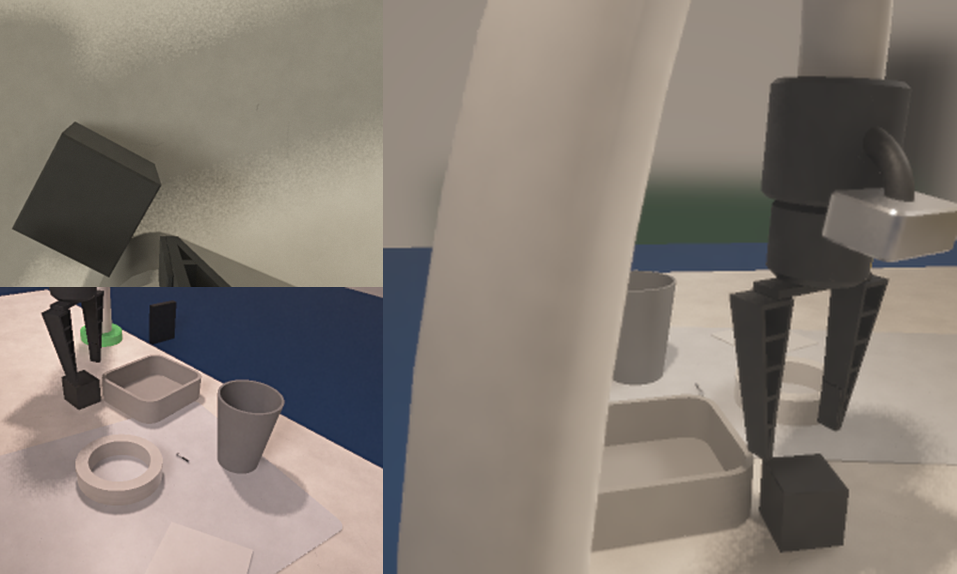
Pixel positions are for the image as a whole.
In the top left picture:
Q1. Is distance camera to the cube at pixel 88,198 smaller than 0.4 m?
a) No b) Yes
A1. b

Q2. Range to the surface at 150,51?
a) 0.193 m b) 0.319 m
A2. a

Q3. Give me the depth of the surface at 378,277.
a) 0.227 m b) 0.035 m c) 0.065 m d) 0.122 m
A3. a

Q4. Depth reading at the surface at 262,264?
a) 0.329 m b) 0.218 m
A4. b

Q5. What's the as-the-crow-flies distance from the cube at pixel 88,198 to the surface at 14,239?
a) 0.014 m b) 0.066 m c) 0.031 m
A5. b

